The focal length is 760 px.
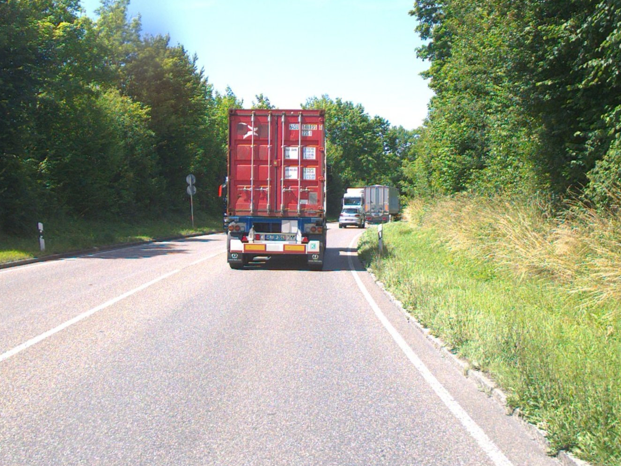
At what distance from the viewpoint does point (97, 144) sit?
123 feet

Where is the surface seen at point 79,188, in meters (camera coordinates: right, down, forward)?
(-11.15, -2.06, 36.15)

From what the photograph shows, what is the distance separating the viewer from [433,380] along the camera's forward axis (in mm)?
6490

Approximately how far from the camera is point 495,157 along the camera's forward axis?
2354cm

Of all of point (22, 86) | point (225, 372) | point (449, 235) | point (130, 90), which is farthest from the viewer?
point (130, 90)

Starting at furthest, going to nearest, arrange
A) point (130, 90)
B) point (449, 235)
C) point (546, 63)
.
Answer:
point (130, 90)
point (449, 235)
point (546, 63)

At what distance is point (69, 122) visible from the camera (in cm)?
3688

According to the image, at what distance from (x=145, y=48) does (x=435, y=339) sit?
41.6 metres

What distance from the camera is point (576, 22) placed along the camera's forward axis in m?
13.3

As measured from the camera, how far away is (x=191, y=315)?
10.1 m

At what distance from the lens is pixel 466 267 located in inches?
657

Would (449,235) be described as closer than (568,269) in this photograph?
No

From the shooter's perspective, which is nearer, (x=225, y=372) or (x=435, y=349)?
(x=225, y=372)

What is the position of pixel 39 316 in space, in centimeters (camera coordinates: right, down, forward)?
(-348, 102, 962)

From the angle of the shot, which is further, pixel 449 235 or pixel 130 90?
pixel 130 90

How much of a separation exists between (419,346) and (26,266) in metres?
11.8

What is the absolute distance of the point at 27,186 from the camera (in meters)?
28.0

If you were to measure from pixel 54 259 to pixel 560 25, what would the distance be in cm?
1331

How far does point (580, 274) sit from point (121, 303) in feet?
22.5

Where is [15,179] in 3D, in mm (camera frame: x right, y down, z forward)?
(-10866, -1878, 27479)

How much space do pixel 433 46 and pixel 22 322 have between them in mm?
39971

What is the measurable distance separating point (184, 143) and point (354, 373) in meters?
48.7

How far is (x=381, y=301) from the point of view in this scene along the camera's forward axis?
38.4 ft
